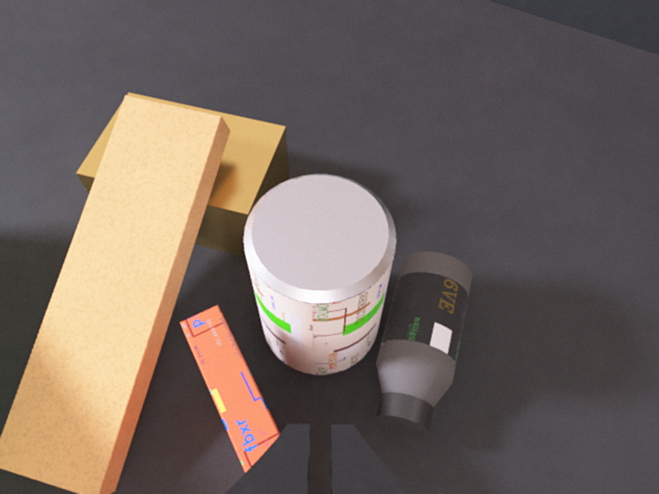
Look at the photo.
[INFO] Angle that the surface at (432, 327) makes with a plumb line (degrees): 81
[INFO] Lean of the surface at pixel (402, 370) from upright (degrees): 57
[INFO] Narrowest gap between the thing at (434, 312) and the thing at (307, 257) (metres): 0.004
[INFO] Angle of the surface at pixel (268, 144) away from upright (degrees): 90
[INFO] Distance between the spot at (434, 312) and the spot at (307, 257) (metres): 0.096
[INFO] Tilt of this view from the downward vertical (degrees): 31
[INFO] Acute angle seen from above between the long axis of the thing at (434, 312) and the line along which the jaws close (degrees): 74
